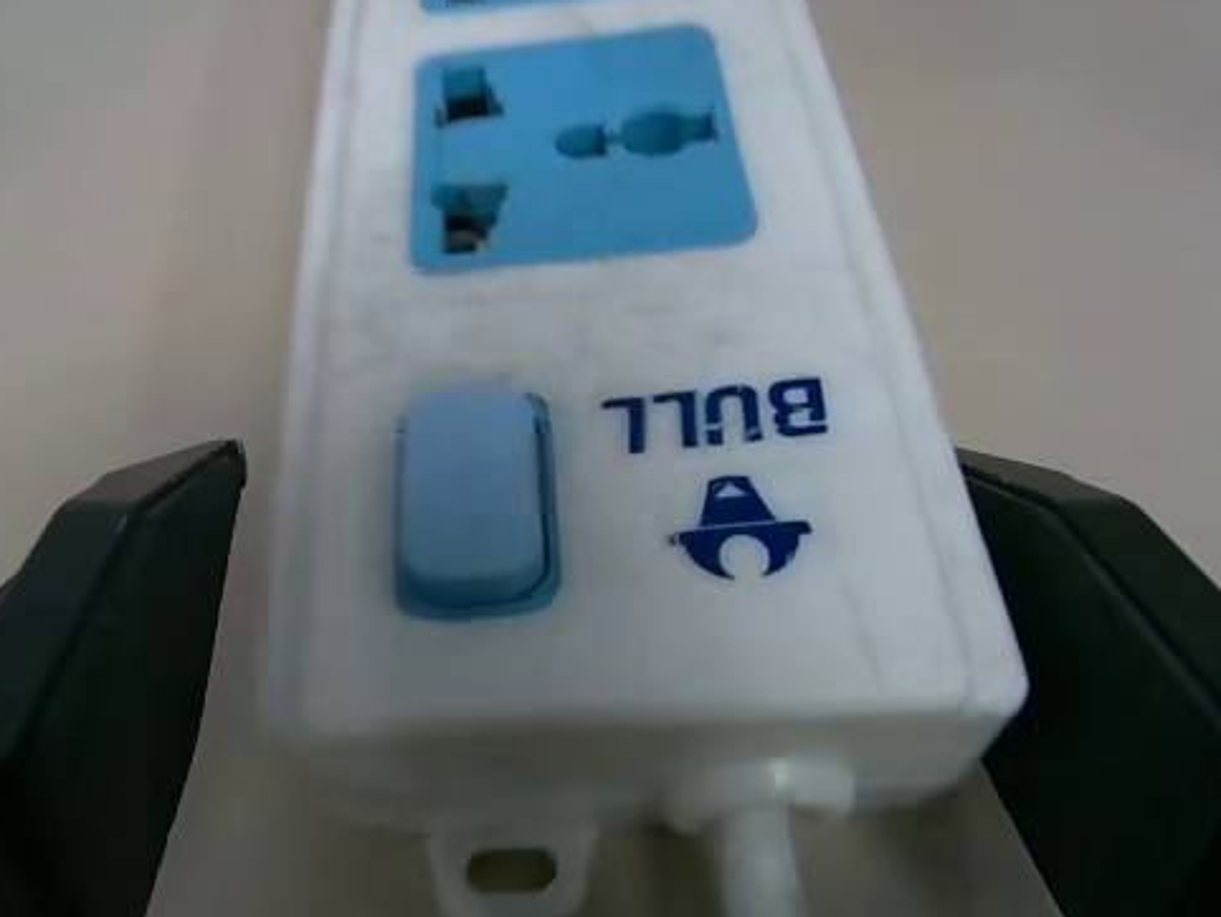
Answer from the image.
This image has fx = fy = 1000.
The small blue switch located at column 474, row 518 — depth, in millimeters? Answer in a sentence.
The camera sees the small blue switch located at column 474, row 518 at a depth of 75 millimeters.
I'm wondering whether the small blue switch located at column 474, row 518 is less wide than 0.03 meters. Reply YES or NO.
YES.
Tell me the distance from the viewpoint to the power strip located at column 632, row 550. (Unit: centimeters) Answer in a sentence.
The camera is separated from the power strip located at column 632, row 550 by 8 centimeters.
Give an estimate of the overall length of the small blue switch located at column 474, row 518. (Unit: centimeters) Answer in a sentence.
The maximum extent of the small blue switch located at column 474, row 518 is roughly 2 centimeters.
